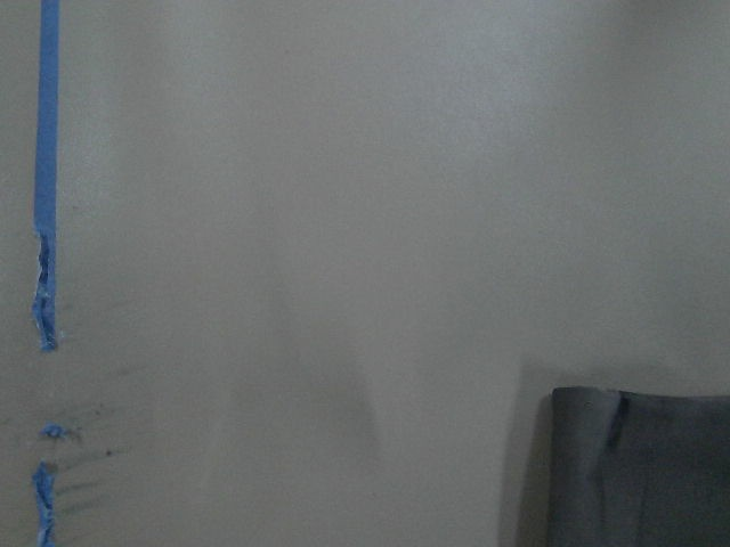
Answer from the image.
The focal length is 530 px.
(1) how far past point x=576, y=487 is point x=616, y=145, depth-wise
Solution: From the camera, point x=616, y=145 is more distant than point x=576, y=487 by 4.7 centimetres.
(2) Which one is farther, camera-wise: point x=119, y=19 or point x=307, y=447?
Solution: Between point x=119, y=19 and point x=307, y=447, the more distant from the lens is point x=119, y=19.
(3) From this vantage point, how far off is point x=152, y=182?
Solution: The camera is separated from point x=152, y=182 by 25.7 centimetres.
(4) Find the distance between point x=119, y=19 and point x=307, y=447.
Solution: The Euclidean distance from point x=119, y=19 to point x=307, y=447 measures 24.1 centimetres.
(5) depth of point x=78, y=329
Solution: Measured from the camera, point x=78, y=329 is 23.6 centimetres away.
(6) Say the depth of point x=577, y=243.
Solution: The z-distance from the camera to point x=577, y=243 is 25.7 centimetres.
